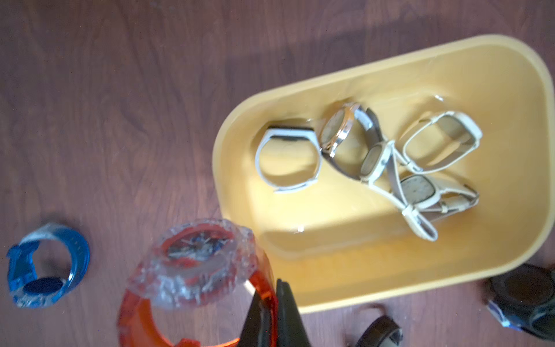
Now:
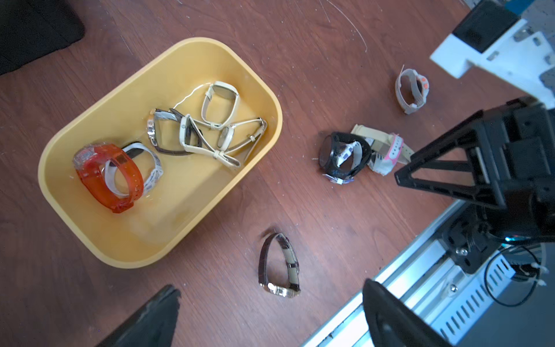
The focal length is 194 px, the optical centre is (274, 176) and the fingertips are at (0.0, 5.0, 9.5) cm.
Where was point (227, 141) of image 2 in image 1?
[427, 204]
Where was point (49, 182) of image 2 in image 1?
[224, 142]
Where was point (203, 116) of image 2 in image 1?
[406, 146]
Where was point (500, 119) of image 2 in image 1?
out of view
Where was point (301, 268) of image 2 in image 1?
out of view
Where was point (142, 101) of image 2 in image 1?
[357, 88]
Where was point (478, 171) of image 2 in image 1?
out of view
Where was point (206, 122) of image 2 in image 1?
[405, 157]
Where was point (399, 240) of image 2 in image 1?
out of view
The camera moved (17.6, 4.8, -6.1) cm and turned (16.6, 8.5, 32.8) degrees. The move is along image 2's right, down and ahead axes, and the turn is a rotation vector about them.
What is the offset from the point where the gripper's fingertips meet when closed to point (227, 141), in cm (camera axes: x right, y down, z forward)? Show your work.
Match in image 1: (427, 204)
Lens distortion: small
Corrected for the turn = (427, 204) rotated by (-16.6, -8.5, -32.8) degrees = (395, 180)
Parallax in x = 395 - 227 = 168 px
Pixels from centre = 395 - 274 = 121 px
Depth = (focal length * move right - pixels from centre * move ahead) / parallax = (194 * 17.6 - 121 * (-6.1)) / 168 = (3414.4 - (-738.1)) / 168 = 4152.5 / 168 = 24.7 cm
Right of the camera ≈ -5.9 cm
Down from the camera ≈ -4.1 cm
Offset = (right, down, depth) - fingertips = (-5.9, -4.1, 24.7) - (0.0, 5.0, 9.5) = (-5.9, -9.1, 15.2) cm
Is that point where the fingertips would close? no
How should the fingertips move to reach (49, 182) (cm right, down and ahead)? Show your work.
Match in image 1: (224, 142)
Lens distortion: small
Corrected for the turn = (224, 142) rotated by (-16.6, -8.5, -32.8) degrees = (197, 239)
Parallax in x = 197 - 49 = 148 px
Pixels from centre = 197 - 274 = -77 px
Depth = (focal length * move right - pixels from centre * move ahead) / parallax = (194 * 17.6 - (-77) * (-6.1)) / 148 = (3414.4 - 469.7) / 148 = 2944.7 / 148 = 19.9 cm
Right of the camera = (x - centre x) * depth / focal length = (49 - 274) * 19.9 / 194 = -23.1 cm
Down from the camera = (y - centre y) * depth / focal length = (182 - 176) * 19.9 / 194 = 0.6 cm
Offset = (right, down, depth) - fingertips = (-23.1, 0.6, 19.9) - (0.0, 5.0, 9.5) = (-23.1, -4.4, 10.4) cm
Is that point where the fingertips would close? no
